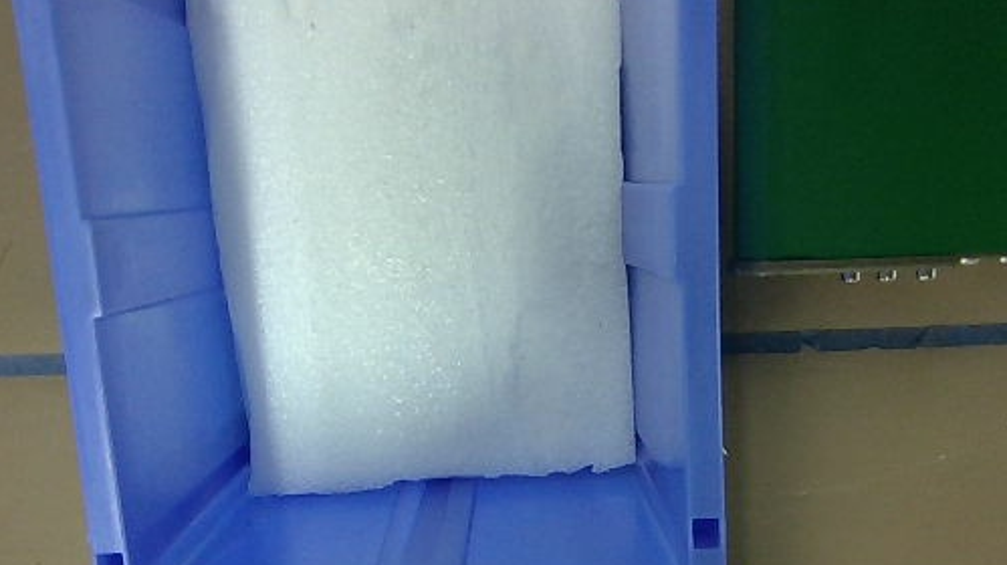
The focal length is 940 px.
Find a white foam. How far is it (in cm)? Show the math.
Position in the image: (408, 41)
Edge pixels: (212, 188), (620, 173)
Size in the image = sqrt((620 - 212)^2 + (188 - 173)^2) = 408 px
True size: about 16.7 cm
Distance from the camera = focal length * true size / size in the image = 940 * 16.7 / 408 = 38.5 cm
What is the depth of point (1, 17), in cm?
39.5
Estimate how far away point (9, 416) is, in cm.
43.7
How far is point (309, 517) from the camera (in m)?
0.387
